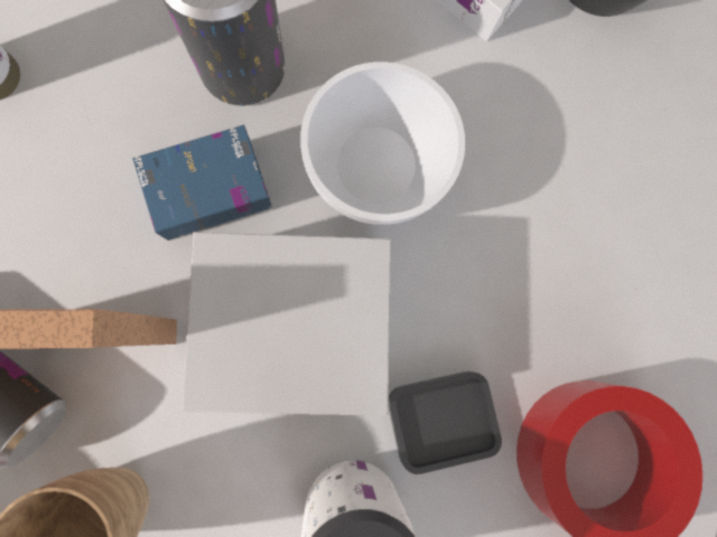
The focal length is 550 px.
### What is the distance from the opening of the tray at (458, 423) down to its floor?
approx. 1 centimetre

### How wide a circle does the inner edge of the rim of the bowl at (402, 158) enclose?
approx. 10 centimetres

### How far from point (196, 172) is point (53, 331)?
approx. 16 centimetres

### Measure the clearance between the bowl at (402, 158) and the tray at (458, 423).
approx. 12 centimetres

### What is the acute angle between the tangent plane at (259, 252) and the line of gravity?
approx. 90 degrees

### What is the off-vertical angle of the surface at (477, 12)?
approx. 0 degrees

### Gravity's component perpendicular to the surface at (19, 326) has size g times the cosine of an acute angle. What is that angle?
approx. 0 degrees

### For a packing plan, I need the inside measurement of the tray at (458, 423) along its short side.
approx. 5 centimetres

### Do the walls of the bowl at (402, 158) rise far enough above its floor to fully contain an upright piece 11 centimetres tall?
no

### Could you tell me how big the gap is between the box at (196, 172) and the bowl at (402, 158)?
approx. 3 centimetres

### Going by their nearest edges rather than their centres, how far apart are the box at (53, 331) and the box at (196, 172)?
approx. 6 centimetres

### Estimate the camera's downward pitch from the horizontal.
approx. 82 degrees

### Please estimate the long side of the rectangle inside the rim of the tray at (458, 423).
approx. 6 centimetres

